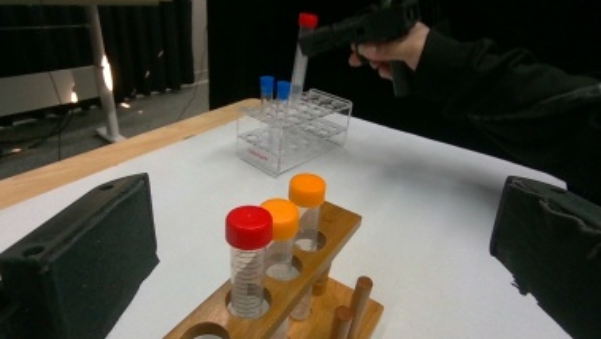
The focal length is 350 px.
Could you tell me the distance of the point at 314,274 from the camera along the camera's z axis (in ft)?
0.63

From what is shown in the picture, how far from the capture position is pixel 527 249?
0.08m

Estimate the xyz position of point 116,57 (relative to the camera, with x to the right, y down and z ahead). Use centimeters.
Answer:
(-115.1, -69.9, 211.8)

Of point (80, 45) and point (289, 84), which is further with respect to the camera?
point (80, 45)

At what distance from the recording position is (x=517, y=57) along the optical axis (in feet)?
1.25

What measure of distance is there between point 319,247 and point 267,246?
64 mm

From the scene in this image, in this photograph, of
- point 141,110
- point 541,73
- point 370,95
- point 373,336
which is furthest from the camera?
point 141,110

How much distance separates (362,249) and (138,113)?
7.127ft

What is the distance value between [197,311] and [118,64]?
2.38 metres

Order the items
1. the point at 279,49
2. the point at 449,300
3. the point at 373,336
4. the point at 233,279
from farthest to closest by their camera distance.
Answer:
the point at 279,49 > the point at 449,300 > the point at 373,336 > the point at 233,279

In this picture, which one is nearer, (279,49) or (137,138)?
(137,138)

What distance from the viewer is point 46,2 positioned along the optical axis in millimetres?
990

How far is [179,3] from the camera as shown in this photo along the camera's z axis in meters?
2.37

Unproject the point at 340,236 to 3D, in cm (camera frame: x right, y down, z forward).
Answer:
(2.5, 4.3, 22.1)

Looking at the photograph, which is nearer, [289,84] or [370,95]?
[289,84]

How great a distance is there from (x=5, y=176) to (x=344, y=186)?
1634 mm

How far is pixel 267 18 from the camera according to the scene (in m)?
1.35

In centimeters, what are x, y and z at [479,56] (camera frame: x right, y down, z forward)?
(19.9, -12.6, 38.9)

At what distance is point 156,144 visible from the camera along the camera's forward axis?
1.739 feet

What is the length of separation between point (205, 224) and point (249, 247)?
8.54 inches

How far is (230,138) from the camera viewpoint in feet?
1.76

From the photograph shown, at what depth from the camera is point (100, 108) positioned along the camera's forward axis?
2149mm

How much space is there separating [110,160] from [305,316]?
1.233ft
